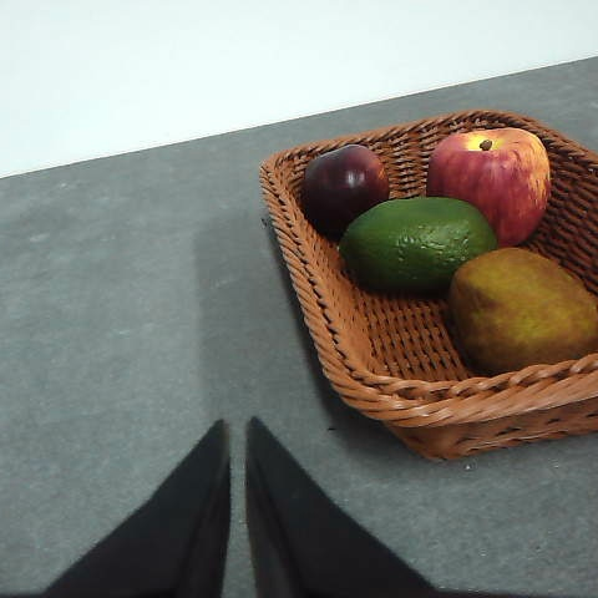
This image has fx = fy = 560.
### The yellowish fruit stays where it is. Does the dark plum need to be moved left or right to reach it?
right

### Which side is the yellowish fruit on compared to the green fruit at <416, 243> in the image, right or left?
right

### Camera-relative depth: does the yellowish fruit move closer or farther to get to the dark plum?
farther

